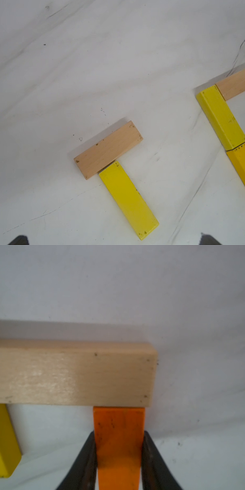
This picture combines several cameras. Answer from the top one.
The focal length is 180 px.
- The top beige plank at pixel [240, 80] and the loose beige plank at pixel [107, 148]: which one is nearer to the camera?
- the loose beige plank
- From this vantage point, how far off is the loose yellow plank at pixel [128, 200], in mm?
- approx. 217 mm
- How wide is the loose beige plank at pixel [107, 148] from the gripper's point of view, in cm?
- approx. 2.9 cm
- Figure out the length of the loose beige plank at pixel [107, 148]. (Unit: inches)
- approx. 3.4 in
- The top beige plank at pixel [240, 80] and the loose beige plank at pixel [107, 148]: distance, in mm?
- approx. 229 mm
